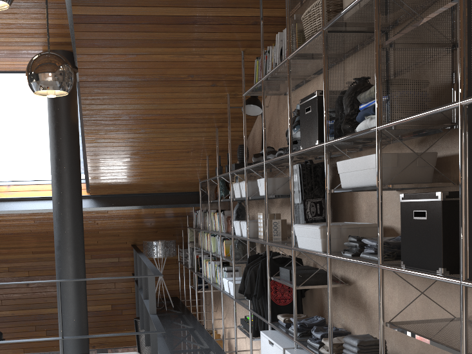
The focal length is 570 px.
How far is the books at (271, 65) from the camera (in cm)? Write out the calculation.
Opposite edges: (266, 51), (266, 76)
Actual size ≈ 17.9 cm
Size in the image = 76 − 51 = 25 px
Distance from the camera = focal length × actual size ÷ size in the image = 570 × 17.9 ÷ 25 = 408.1 cm
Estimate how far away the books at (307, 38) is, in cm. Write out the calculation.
Opposite edges: (296, 23), (296, 50)
Actual size ≈ 16.5 cm
Size in the image = 50 − 23 = 27 px
Distance from the camera = focal length × actual size ÷ size in the image = 570 × 16.5 ÷ 27 = 348.3 cm
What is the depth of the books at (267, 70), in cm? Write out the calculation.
Opposite edges: (265, 54), (268, 89)
Actual size ≈ 26.8 cm
Size in the image = √((268 − 265)² + (89 − 54)²) = 35 px
Distance from the camera = focal length × actual size ÷ size in the image = 570 × 26.8 ÷ 35 = 436.5 cm
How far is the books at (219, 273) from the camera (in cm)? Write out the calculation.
Opposite edges: (224, 261), (218, 285)
Actual size ≈ 27.0 cm
Size in the image = √((224 − 218)² + (285 − 261)²) = 25 px
Distance from the camera = focal length × actual size ÷ size in the image = 570 × 27.0 ÷ 25 = 615.6 cm
